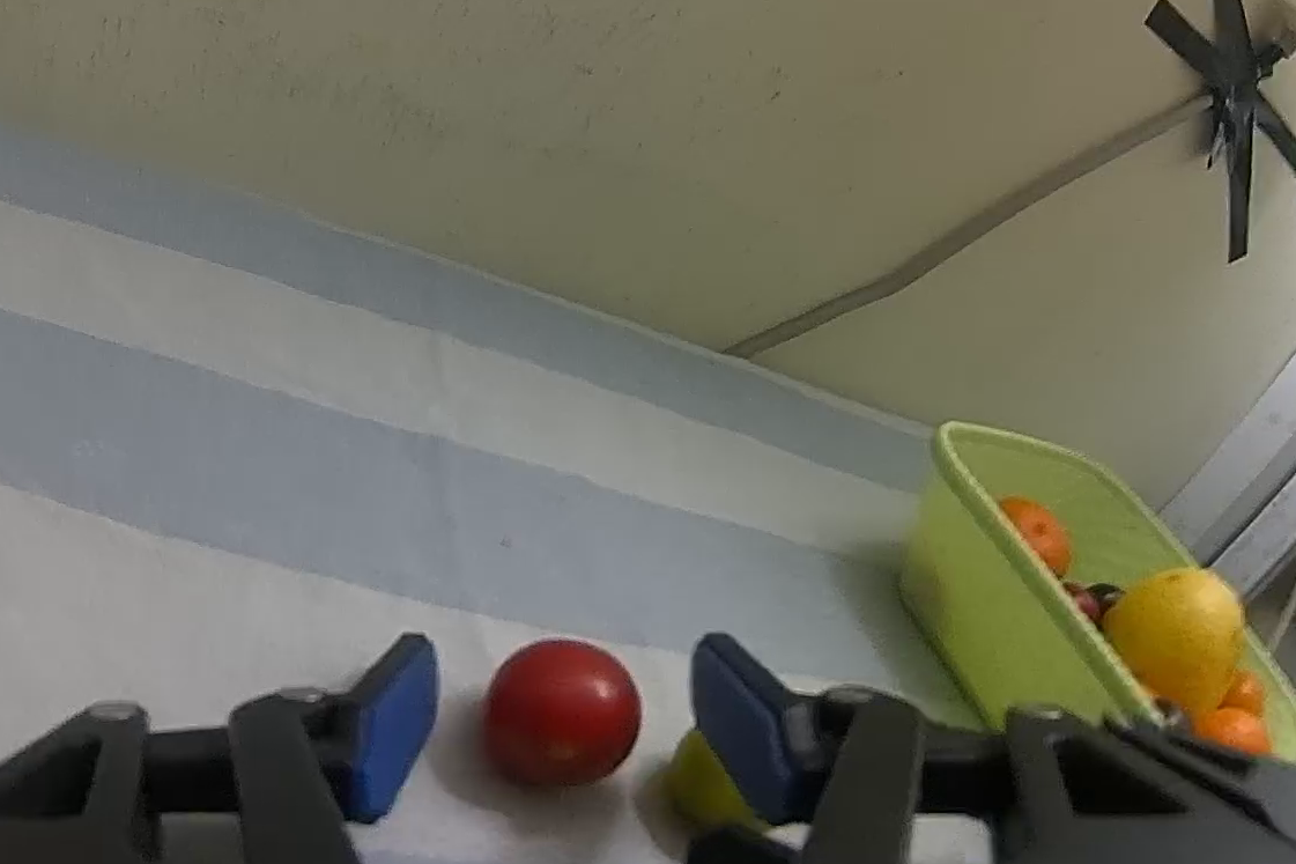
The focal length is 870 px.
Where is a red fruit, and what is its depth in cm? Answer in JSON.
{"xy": [561, 711], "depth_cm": 15.1}
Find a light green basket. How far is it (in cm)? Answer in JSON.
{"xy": [992, 607], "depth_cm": 24.1}
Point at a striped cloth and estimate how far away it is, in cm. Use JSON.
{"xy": [2, 429], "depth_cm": 16.3}
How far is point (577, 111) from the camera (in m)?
0.314
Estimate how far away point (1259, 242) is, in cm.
41.3
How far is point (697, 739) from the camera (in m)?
0.167
